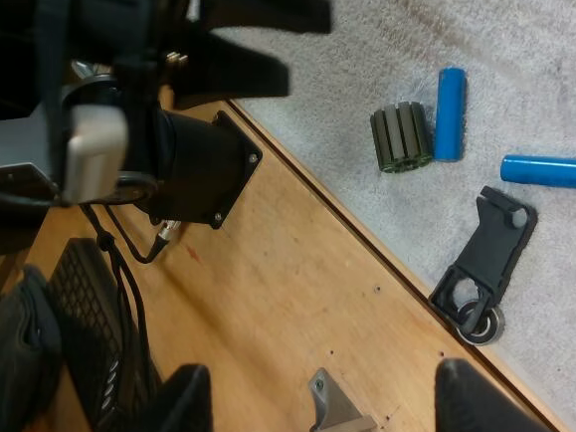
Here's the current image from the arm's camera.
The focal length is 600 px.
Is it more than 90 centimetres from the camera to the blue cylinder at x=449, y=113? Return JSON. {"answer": false}
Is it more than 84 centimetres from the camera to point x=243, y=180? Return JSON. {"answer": false}
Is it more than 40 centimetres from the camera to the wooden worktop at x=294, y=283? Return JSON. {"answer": true}
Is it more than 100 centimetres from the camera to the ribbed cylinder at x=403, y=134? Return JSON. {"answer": false}
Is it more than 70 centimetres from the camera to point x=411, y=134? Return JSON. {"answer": false}
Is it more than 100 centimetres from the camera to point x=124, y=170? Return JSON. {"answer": false}
